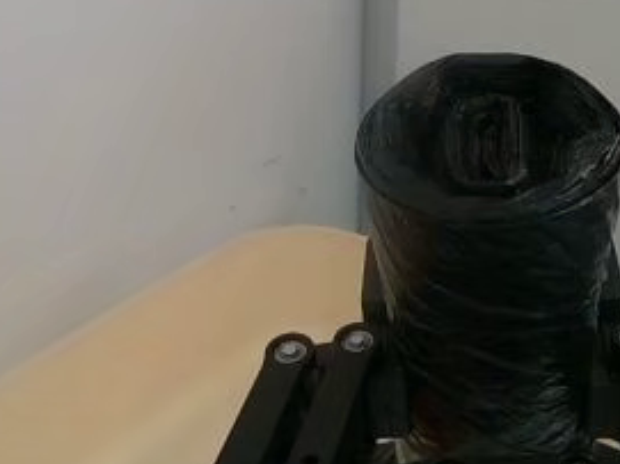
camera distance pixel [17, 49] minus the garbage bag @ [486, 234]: 353 mm
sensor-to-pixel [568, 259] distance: 145 mm
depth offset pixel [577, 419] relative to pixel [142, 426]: -385 mm
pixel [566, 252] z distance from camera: 144 mm
